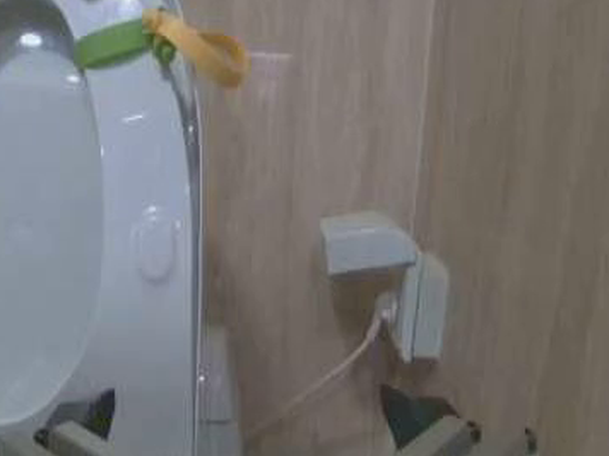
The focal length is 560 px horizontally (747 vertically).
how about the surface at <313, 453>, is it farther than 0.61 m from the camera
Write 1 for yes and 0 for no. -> 1
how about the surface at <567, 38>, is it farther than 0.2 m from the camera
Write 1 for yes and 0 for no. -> 1
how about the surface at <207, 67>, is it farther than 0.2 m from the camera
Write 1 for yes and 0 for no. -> 1
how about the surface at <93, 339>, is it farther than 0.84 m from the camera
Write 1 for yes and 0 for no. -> 0
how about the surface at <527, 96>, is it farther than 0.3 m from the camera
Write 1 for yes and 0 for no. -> 1
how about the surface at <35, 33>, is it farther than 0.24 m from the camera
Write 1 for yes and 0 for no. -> 1
